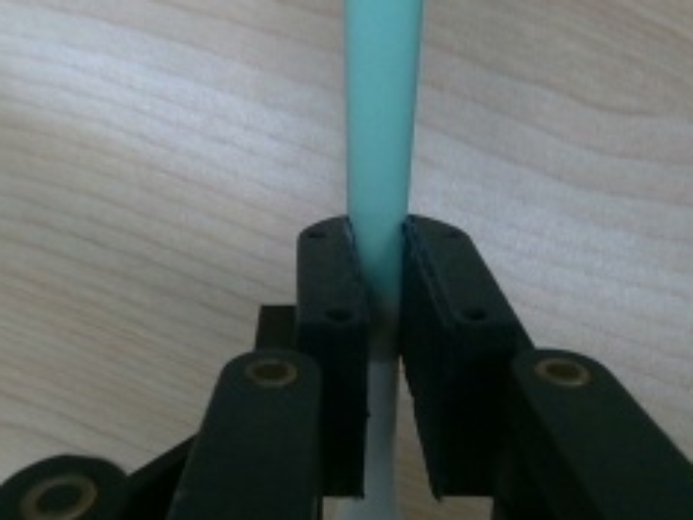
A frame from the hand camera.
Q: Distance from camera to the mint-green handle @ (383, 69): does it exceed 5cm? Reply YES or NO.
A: YES
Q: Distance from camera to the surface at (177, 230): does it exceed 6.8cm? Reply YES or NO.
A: YES
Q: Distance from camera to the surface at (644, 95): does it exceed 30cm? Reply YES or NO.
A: NO
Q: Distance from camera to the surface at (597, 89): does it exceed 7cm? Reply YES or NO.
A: YES
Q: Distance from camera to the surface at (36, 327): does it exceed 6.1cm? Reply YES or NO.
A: YES
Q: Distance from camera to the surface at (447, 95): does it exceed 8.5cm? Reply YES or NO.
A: YES
